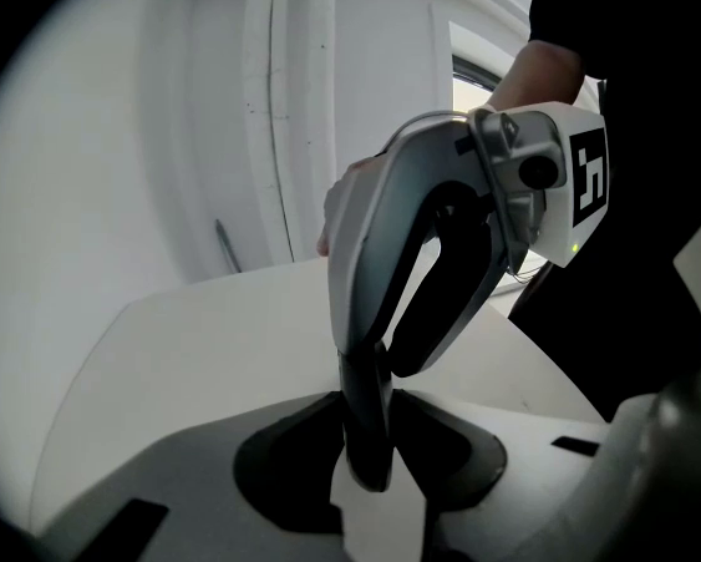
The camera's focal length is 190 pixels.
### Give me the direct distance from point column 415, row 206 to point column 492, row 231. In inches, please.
2.6 inches.

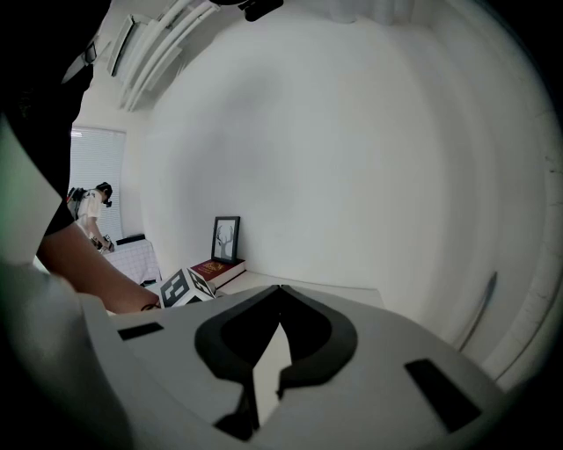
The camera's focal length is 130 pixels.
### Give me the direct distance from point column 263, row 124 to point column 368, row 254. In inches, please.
23.3 inches.

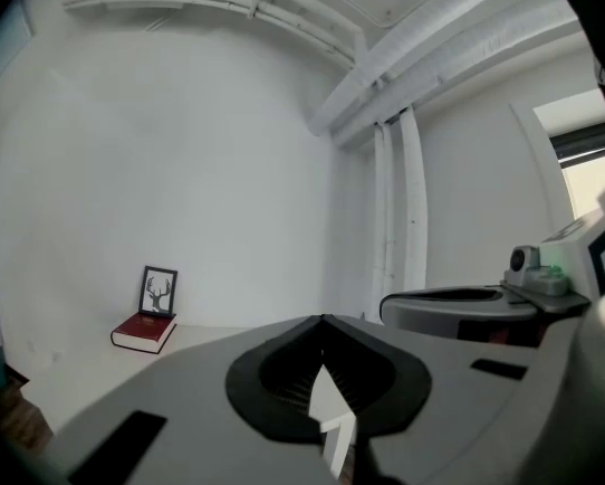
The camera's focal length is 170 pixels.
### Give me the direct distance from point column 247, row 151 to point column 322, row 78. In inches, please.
42.6 inches.

